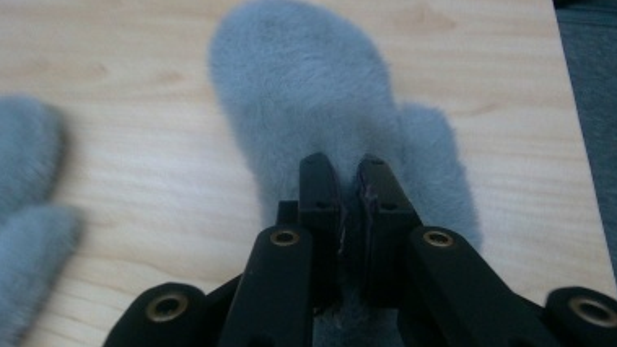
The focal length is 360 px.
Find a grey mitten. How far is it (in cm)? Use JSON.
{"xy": [20, 232], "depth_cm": 15.2}
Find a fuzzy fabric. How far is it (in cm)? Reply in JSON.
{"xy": [300, 75], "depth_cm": 9.8}
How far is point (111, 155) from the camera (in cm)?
19.1
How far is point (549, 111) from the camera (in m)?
0.191
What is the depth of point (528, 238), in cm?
16.0
